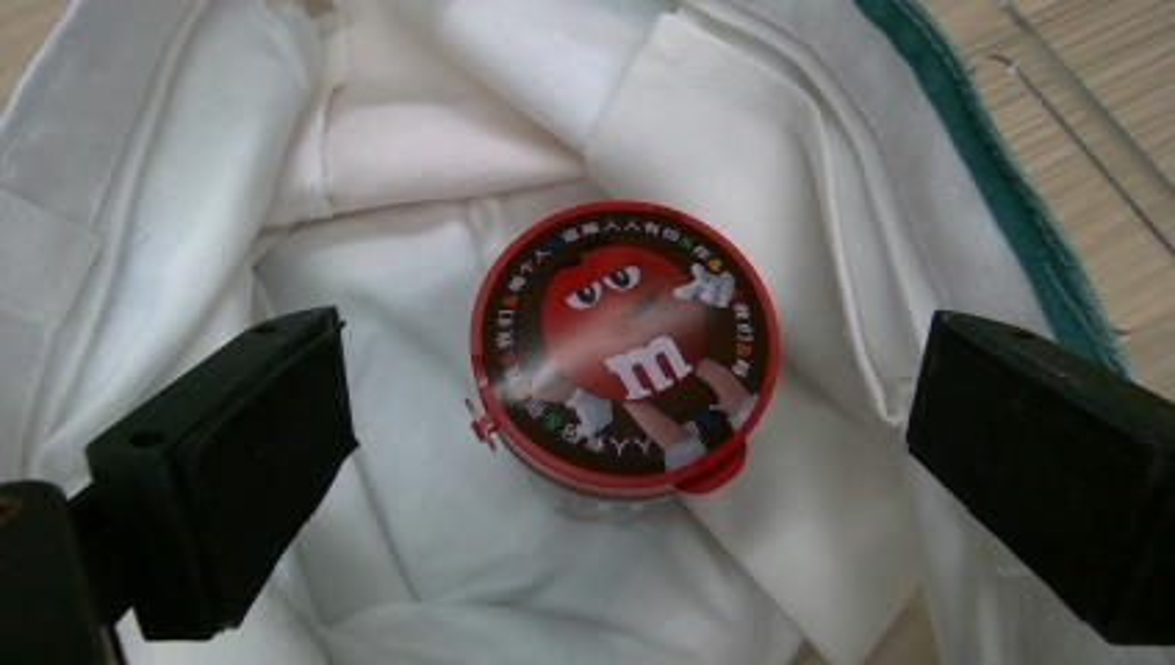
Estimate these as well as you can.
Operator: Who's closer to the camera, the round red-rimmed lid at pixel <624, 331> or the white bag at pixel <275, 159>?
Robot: That would be the round red-rimmed lid.
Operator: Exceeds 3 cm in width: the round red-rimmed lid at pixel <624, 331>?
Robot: yes
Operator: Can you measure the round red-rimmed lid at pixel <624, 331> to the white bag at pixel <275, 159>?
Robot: ~127 mm
